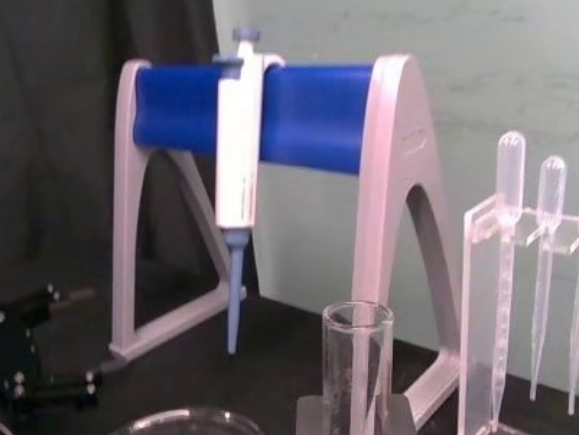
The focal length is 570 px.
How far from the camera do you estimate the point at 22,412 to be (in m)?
0.367

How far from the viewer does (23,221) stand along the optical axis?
810 mm

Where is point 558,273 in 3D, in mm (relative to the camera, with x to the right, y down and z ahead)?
(338, 71, 699)

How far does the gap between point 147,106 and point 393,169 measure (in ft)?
0.858

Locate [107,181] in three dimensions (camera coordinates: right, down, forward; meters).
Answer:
(-0.275, -0.054, 0.873)

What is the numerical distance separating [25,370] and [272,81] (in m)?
0.254

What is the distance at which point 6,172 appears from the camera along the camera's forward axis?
77.7 centimetres

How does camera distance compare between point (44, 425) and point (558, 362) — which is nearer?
point (44, 425)

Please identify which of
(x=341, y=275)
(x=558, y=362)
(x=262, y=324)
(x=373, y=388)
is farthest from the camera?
(x=341, y=275)

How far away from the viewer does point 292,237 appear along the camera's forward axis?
100.7 centimetres

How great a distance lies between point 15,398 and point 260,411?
0.201 meters

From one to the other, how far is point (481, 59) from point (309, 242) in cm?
42.6

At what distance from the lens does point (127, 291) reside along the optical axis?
559 millimetres

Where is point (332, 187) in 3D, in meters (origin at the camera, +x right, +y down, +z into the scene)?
(0.070, -0.048, 0.910)

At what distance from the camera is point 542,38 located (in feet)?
2.089

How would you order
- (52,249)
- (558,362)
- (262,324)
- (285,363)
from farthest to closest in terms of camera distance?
(52,249), (558,362), (262,324), (285,363)

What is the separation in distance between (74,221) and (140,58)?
26.2 cm

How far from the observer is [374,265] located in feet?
1.139

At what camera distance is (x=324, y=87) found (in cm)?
37.2

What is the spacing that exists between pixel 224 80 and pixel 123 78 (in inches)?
6.82

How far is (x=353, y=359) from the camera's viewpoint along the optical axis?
13.9cm

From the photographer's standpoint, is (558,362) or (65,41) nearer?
(558,362)

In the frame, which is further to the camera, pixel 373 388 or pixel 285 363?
pixel 285 363
